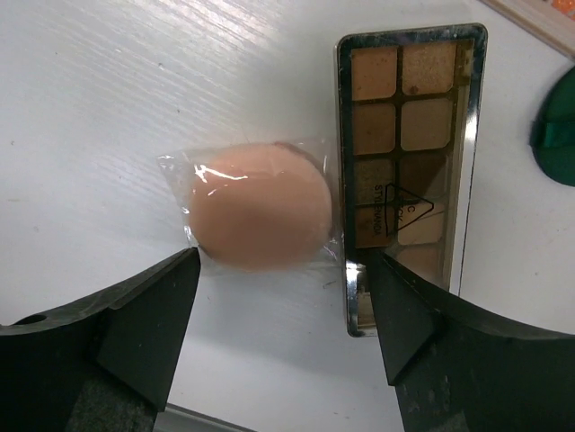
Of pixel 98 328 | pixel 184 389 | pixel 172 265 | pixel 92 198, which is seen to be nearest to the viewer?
pixel 98 328

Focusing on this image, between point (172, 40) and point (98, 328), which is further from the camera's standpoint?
point (172, 40)

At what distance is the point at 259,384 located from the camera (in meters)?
0.192

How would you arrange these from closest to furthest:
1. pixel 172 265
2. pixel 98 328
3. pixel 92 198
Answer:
pixel 98 328, pixel 172 265, pixel 92 198

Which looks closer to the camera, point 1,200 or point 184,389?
point 1,200

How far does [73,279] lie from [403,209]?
0.510ft

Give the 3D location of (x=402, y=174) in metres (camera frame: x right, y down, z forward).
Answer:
(0.043, -0.016, 0.142)

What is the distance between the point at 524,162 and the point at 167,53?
0.149m

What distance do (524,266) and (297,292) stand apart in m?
0.108

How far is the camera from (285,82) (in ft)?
0.437

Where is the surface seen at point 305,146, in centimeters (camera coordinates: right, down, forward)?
(0.4, -2.7, 14.2)

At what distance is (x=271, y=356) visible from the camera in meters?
0.184

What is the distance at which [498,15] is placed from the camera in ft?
0.409

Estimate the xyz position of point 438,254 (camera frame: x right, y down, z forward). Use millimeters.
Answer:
(64, 18, 157)

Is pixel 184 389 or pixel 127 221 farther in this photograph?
pixel 184 389

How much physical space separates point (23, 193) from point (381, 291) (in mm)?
153

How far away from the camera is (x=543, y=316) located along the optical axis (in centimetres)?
17.6

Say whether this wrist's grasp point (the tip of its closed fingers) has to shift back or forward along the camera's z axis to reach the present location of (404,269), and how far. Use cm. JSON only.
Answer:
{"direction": "back", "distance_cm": 3.3}

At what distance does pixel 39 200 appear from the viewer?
0.493 ft

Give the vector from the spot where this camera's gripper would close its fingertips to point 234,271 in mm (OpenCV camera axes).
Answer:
(-22, 8, 15)

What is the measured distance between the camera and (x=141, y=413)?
0.314 ft

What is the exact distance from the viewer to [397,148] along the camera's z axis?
13.8cm

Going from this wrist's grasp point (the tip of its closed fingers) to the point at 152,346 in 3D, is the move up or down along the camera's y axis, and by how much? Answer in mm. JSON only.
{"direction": "down", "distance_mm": 19}

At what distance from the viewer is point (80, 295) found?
6.67 inches

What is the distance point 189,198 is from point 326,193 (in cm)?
5.8

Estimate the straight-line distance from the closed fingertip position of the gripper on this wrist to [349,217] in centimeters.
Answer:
3.3

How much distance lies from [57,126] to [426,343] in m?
0.152
